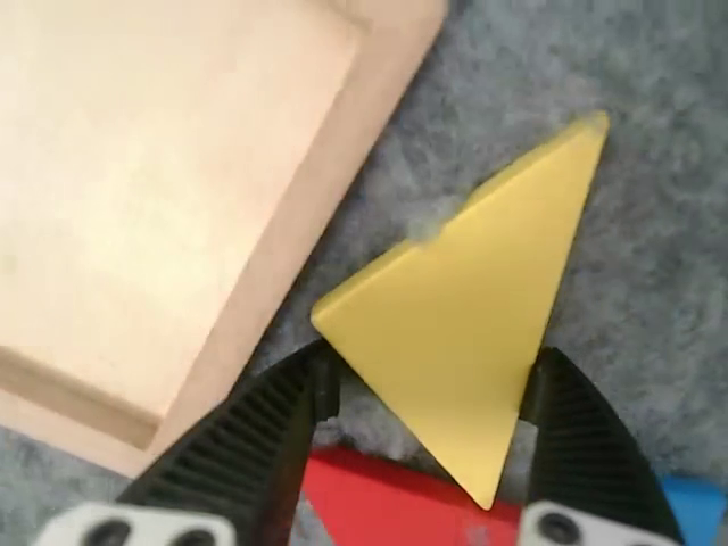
**camera to the yellow triangle @ (466, 308) distance pls
In inches, please. Number only.**
4.2

**How far apart are the spot at pixel (712, 302) and the wooden tray @ (306, 215) in real space, point to point in inches? Number only.**
3.6

**How far into the scene is the wooden tray @ (306, 215), counting from the camera in inches? Number only.**
4.0

**At what distance from the camera does the spot at pixel (701, 94) appear in inches? Number only.**
3.9

